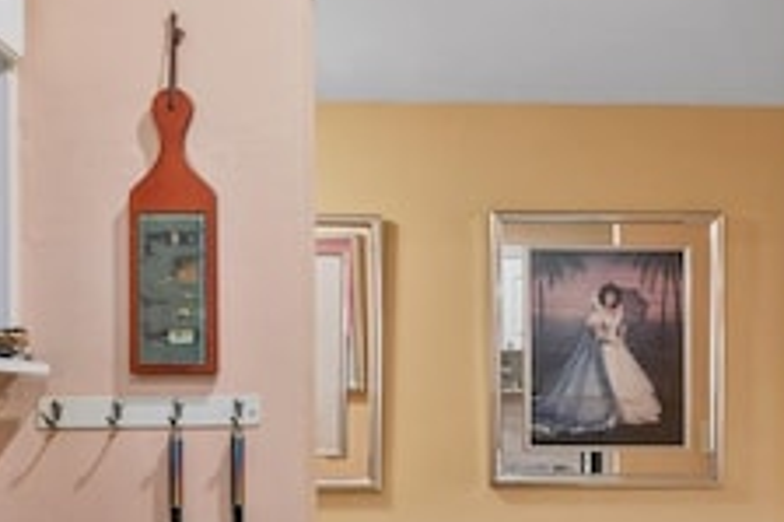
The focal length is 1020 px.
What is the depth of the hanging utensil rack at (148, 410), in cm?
160.6
